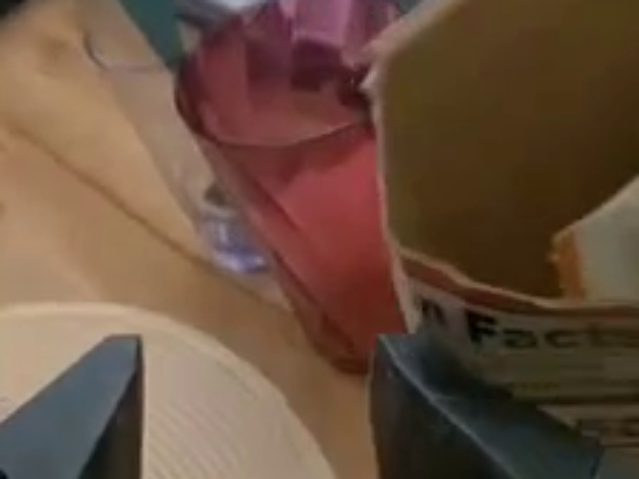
Q: What's farther from the viewpoint: pixel (172,146) or pixel (346,243)? Answer in a sentence.
A: Ranking pixel (172,146) and pixel (346,243) by depth, the farther comes out as pixel (172,146).
Q: the depth at pixel (258,352)? [inches] Answer in a sentence.
A: The range from the camera to pixel (258,352) is 18.0 inches.
Q: Looking at this photo, would you say pixel (272,192) is nearer to the camera than pixel (497,451)?
A: no
Q: From the camera, how far is pixel (252,223)? [inches] Answer in a sentence.
A: Along the camera's viewing axis, pixel (252,223) is 14.5 inches out.
Q: what is distance between pixel (172,146) and pixel (258,352)
[inches] Answer in a sentence.
A: Pixel (172,146) and pixel (258,352) sit about 4.3 inches from each other.
